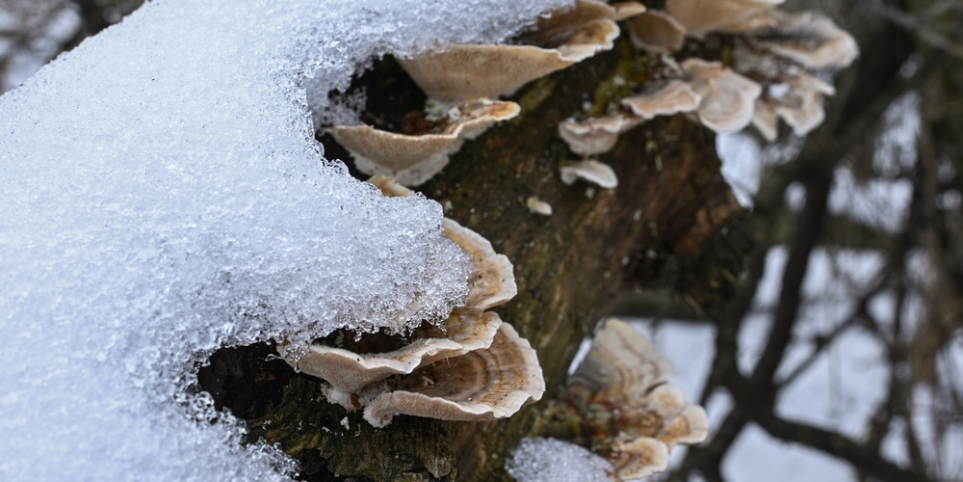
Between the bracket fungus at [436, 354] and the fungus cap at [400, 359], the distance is 0.8 cm.
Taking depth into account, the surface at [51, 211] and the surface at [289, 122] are 4.9 cm apart.
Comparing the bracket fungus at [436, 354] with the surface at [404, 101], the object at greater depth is the surface at [404, 101].
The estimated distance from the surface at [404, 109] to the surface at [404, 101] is 0.2 cm.
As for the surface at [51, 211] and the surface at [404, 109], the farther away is the surface at [404, 109].
